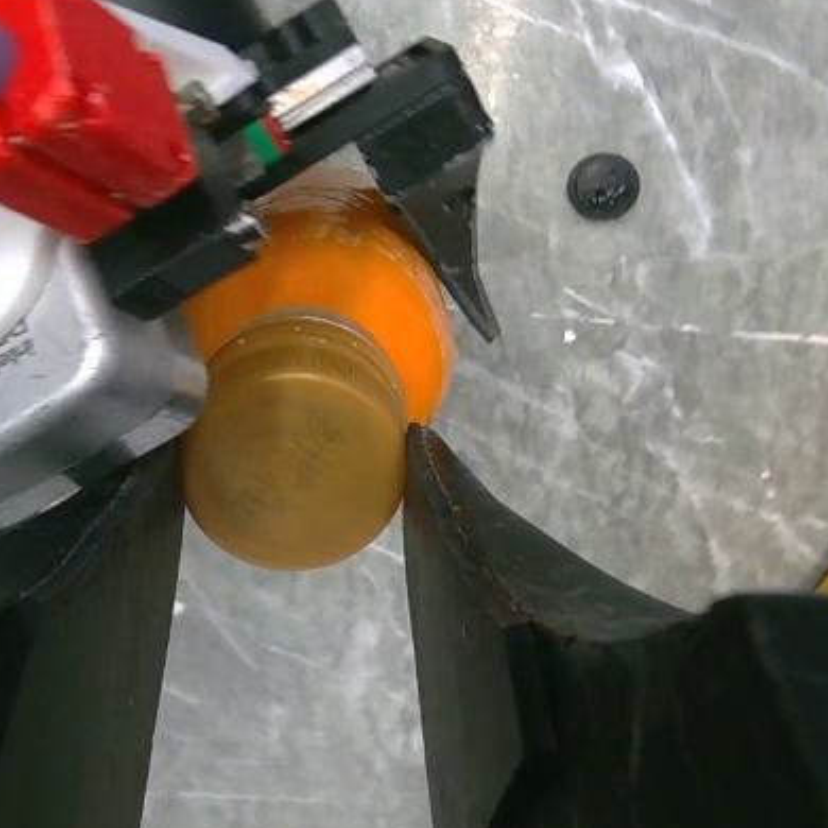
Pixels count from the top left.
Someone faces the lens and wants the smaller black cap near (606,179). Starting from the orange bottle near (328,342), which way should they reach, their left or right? Left.
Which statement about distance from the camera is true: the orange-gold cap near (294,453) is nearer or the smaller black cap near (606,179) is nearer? The orange-gold cap is nearer.
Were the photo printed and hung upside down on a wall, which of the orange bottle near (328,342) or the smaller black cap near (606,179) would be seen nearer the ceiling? The orange bottle.
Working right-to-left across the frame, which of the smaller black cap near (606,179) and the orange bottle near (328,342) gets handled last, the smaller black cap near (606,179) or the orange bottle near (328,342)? The orange bottle.
